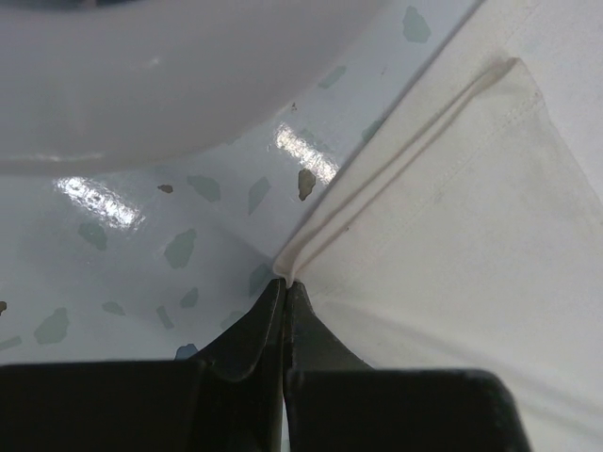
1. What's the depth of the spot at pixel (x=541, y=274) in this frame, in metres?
~0.181 metres
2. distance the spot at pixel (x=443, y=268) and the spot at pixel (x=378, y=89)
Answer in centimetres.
~8.4 centimetres
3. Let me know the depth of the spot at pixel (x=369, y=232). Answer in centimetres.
~15.6 centimetres
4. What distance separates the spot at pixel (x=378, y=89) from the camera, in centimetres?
~14.2 centimetres
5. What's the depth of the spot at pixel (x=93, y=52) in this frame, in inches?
~4.7 inches
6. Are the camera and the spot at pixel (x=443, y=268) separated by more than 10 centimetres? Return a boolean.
true
